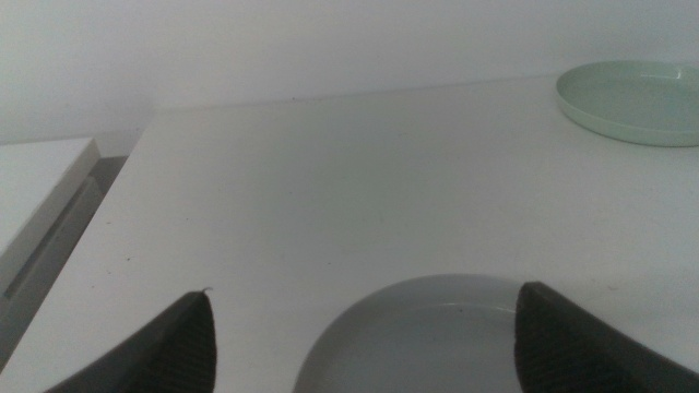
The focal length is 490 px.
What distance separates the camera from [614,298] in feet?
1.02

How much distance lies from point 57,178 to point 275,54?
0.27 metres

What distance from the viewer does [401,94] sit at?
0.60 meters

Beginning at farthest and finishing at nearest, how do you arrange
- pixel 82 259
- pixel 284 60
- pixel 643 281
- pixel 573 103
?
pixel 284 60 > pixel 573 103 > pixel 82 259 > pixel 643 281

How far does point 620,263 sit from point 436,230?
0.13m

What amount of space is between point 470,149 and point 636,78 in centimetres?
25.6

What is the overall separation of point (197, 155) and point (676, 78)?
542mm

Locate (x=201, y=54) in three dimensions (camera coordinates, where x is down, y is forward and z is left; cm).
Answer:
(-16.7, 56.9, 17.6)

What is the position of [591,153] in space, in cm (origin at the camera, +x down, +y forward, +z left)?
(-4.2, 45.3, -21.6)

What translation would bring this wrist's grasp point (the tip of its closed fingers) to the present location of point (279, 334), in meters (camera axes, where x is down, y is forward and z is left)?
(0.056, 0.189, 0.051)

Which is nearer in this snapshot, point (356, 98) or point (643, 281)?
point (643, 281)

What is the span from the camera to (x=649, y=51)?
24.03 inches

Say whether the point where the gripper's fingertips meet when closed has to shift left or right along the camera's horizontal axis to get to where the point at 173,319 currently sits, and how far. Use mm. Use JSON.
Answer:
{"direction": "left", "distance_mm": 40}

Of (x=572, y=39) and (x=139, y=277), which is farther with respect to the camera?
(x=572, y=39)

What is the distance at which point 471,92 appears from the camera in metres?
0.59

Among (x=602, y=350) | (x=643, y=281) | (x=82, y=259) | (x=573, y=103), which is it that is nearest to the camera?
(x=602, y=350)

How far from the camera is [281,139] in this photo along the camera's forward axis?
526 millimetres

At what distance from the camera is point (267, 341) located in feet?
1.00

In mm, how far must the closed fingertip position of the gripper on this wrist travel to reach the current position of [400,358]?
179

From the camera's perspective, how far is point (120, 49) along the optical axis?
56.1 cm

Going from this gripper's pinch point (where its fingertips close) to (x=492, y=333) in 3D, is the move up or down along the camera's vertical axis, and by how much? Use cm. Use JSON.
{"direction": "down", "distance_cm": 5.1}

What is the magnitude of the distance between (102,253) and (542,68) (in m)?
0.52

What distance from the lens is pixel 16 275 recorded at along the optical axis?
0.42 meters

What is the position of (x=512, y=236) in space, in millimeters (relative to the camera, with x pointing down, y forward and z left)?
(28, 367, -117)

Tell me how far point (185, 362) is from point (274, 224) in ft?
1.00

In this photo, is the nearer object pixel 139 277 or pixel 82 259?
pixel 139 277

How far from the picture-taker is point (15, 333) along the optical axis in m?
0.38
